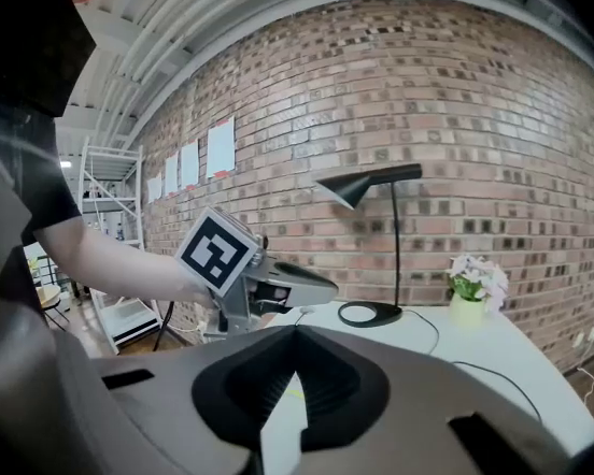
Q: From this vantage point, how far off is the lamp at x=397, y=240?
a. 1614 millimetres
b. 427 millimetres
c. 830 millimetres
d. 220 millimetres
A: b
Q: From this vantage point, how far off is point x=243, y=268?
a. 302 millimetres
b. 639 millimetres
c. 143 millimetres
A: c
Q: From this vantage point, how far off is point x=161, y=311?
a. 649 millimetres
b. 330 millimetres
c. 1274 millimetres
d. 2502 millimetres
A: c
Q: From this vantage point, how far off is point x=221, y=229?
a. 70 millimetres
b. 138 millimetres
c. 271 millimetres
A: b
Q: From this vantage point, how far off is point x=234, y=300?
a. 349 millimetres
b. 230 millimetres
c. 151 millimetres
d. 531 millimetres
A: c
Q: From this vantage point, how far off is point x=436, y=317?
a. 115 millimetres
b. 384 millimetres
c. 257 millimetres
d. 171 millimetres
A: b
